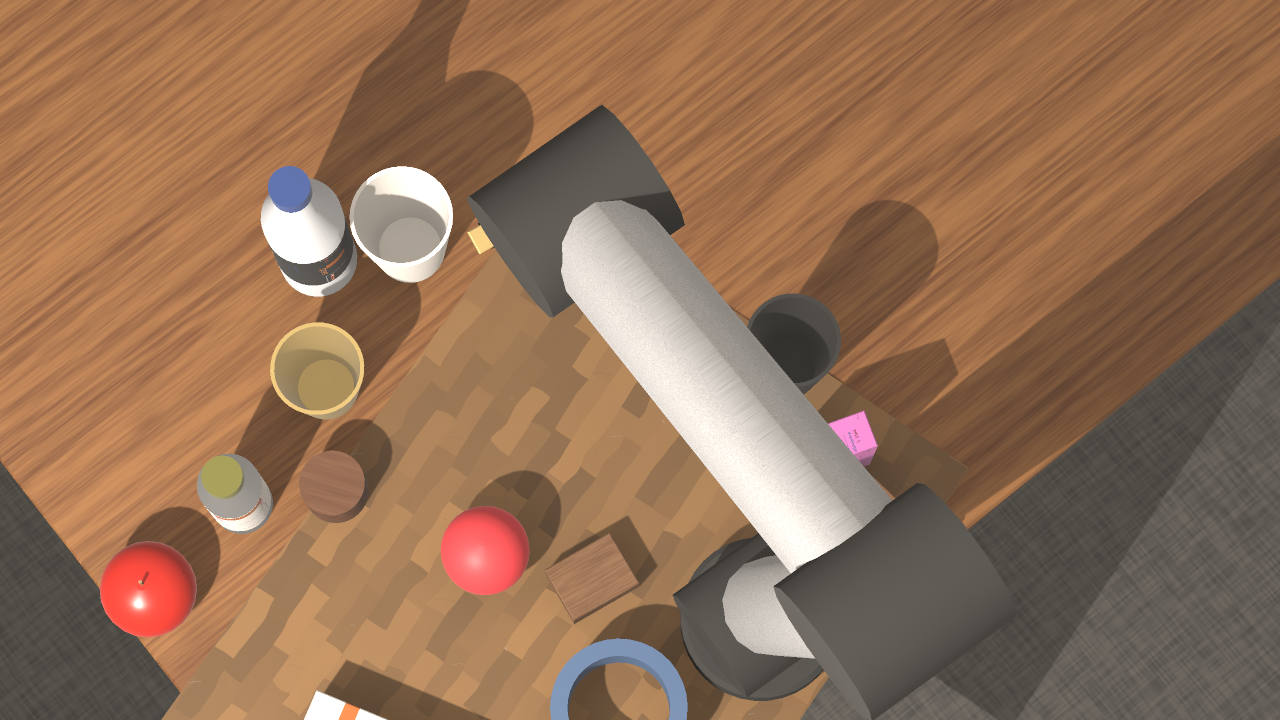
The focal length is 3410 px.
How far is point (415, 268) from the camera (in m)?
2.547
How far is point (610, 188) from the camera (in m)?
2.061
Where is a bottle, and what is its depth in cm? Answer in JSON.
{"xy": [308, 233], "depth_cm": 247.0}
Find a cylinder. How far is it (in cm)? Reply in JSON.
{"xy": [333, 486], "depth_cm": 256.0}
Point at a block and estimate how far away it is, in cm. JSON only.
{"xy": [592, 578], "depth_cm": 256.2}
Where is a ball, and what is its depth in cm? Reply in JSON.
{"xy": [485, 550], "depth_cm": 252.4}
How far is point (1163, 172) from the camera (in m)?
2.650
